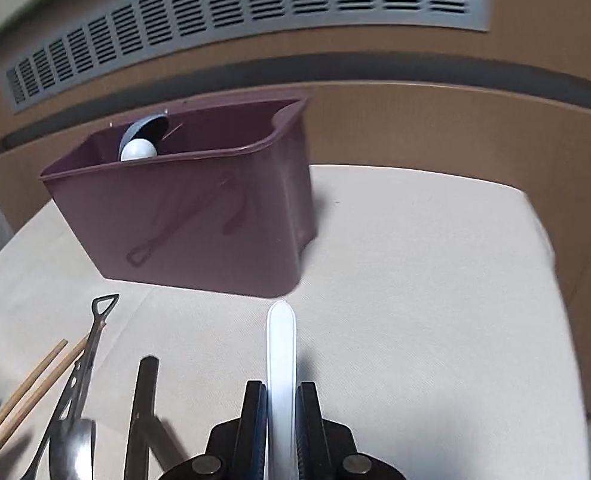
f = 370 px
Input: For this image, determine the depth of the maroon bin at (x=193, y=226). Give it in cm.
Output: The depth is 20.9 cm.
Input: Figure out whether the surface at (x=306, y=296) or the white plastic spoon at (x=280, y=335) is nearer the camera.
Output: The white plastic spoon at (x=280, y=335) is closer.
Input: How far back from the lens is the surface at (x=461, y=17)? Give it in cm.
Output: Its depth is about 23.8 cm.
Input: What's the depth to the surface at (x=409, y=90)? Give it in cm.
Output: About 29.3 cm from the camera.
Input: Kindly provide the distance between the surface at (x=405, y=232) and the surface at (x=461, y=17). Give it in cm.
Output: roughly 18.9 cm
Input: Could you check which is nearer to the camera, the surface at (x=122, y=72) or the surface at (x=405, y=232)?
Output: The surface at (x=405, y=232) is nearer the lens.
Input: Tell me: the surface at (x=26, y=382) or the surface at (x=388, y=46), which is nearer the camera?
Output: The surface at (x=26, y=382) is in front.
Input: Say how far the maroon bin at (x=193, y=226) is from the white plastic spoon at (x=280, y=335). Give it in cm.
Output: My estimate is 11.1 cm.
